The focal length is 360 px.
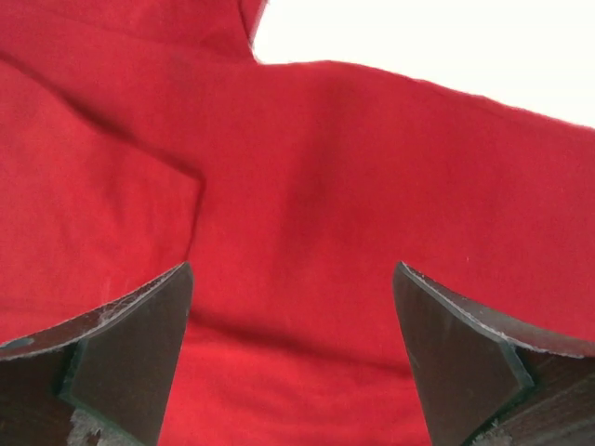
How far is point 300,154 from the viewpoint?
0.25 metres

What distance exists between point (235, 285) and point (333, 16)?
19.6 centimetres

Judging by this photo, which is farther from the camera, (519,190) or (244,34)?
(519,190)

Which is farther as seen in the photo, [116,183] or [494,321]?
[116,183]

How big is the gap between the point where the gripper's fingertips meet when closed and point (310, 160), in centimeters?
12.0

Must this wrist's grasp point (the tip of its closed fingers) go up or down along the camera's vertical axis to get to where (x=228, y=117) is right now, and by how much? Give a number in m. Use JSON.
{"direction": "up", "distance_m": 0.092}

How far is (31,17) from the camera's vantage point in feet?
0.75

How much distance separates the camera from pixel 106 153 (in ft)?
0.80

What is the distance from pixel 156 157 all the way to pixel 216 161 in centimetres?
4.0

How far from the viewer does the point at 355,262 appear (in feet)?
0.85

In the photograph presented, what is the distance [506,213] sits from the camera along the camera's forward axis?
0.26 metres

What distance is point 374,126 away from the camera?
249 millimetres

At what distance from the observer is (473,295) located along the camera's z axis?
0.27 metres

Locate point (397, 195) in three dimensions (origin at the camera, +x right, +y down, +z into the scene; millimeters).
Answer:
(71, -20, 256)

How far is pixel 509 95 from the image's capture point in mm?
254

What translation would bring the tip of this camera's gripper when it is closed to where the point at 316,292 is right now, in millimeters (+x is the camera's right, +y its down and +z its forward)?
(17, 28, 113)

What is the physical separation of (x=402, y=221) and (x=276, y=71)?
134mm

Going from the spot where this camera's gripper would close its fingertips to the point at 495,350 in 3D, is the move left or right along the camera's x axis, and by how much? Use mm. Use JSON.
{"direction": "right", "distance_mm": 43}

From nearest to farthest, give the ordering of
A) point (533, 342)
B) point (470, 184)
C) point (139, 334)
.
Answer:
point (533, 342), point (139, 334), point (470, 184)

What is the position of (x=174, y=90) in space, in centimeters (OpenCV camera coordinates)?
(-8.0, -8.8, 23.9)

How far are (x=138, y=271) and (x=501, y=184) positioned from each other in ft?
0.87

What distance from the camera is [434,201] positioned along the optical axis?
10.15 inches

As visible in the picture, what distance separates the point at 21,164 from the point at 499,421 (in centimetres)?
29.3

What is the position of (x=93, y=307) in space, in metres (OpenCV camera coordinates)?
(-0.144, 0.059, 0.256)

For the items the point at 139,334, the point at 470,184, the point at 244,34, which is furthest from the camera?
the point at 470,184

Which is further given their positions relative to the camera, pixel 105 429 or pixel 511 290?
pixel 511 290

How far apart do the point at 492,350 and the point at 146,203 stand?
228 mm
